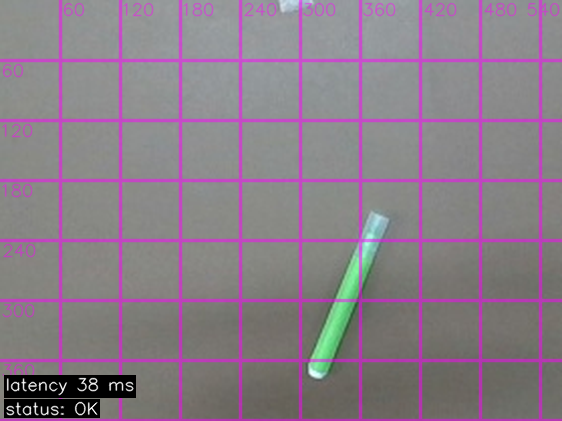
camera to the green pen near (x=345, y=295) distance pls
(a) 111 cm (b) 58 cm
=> (b) 58 cm
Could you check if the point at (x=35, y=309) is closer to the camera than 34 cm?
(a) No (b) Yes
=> (a) No
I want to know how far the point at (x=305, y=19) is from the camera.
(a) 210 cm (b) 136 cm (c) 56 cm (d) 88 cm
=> (c) 56 cm
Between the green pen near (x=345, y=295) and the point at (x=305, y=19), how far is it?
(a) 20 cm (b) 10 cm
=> (a) 20 cm
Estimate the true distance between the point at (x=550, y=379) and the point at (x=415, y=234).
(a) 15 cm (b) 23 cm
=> (a) 15 cm
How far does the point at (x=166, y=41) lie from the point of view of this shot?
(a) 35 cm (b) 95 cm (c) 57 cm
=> (c) 57 cm
